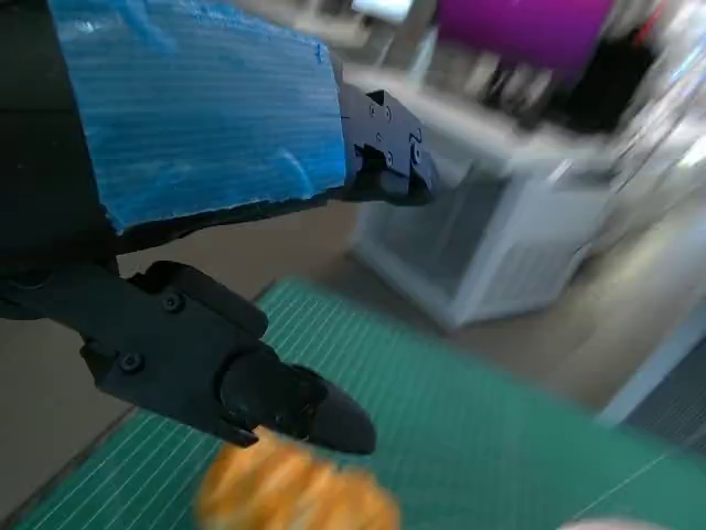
(1) Give the depth of the surface at (346, 349) relative to the camera.
Solution: Approx. 388 millimetres
(2) Say the depth of the surface at (478, 142).
Solution: Approx. 917 millimetres
(3) What's the distance from my viewpoint to the surface at (600, 452)?
Solution: Approx. 360 millimetres
(4) The surface at (345, 342) — depth?
Solution: Approx. 394 millimetres
